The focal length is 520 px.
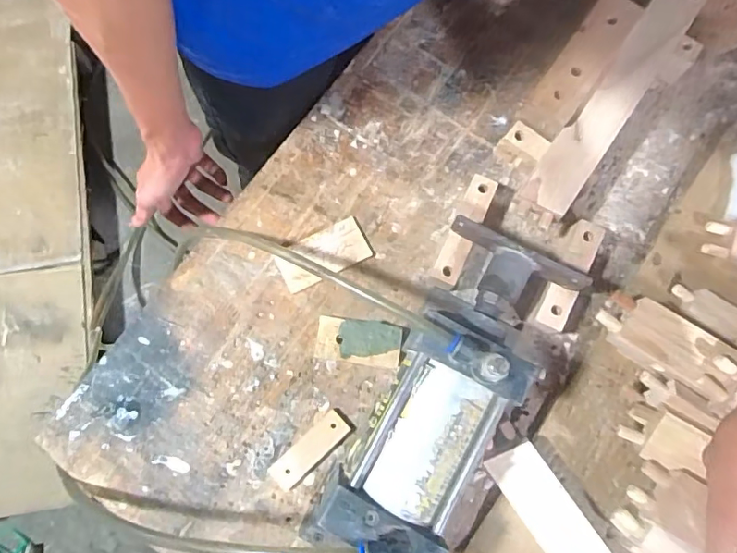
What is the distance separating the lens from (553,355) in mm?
522

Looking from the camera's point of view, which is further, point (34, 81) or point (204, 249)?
point (34, 81)

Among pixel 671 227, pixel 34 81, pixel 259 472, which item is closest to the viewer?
pixel 259 472

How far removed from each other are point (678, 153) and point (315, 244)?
0.389 m

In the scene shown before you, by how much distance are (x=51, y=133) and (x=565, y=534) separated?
4.276 ft

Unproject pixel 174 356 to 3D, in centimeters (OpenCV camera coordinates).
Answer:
(-19.1, 7.8, 50.0)

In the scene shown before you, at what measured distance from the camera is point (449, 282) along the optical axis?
497mm

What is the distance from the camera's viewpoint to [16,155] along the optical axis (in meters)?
1.180

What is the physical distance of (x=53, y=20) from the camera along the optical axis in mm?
1267

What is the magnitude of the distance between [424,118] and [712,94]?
1.015 feet

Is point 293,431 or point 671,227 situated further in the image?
point 671,227

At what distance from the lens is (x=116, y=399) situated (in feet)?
1.607

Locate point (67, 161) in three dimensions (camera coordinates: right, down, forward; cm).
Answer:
(-70.9, -27.1, 118.1)

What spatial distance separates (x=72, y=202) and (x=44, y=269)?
16.8cm

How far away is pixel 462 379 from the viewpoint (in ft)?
1.355

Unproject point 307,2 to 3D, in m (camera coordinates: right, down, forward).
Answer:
(-0.046, -0.205, 0.388)

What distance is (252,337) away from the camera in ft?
1.659

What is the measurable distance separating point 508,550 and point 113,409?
1.279 feet

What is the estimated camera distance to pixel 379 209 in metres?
0.538

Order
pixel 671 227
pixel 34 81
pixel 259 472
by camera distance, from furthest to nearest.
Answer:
pixel 34 81 → pixel 671 227 → pixel 259 472

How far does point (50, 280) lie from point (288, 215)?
2.877ft

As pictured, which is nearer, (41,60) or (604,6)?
(604,6)

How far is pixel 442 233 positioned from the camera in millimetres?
537
